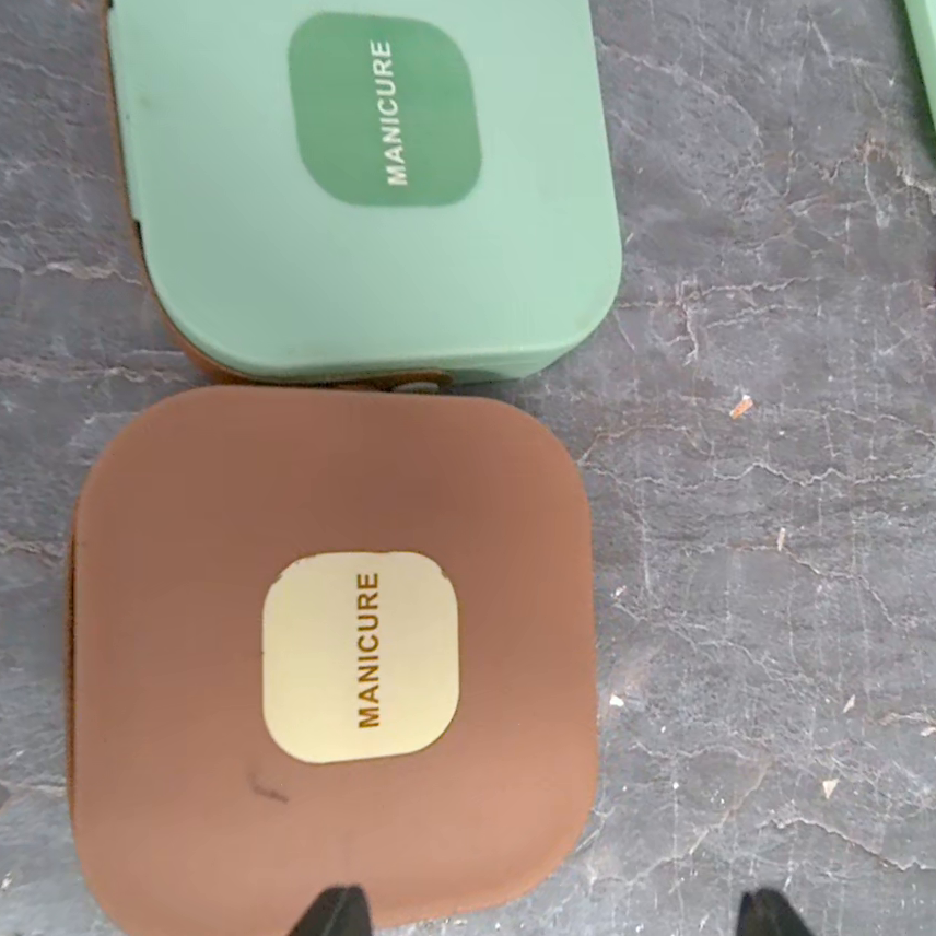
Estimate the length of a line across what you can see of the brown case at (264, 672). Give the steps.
Real span ≈ 10.5 cm
Edge pixels: (69, 672), (595, 672)
Span in the image = 595 − 69 = 526 px
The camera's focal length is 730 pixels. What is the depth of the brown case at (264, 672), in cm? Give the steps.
Depth = focal length × real span ÷ span in the image = 730 × 10.5 ÷ 526 = 14.6 cm
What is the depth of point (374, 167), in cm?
16.0
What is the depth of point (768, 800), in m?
0.216
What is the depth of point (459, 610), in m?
0.160
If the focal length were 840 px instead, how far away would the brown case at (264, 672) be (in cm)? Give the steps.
Depth = focal length × real span ÷ span in the image = 840 × 10.5 ÷ 526 = 16.8 cm
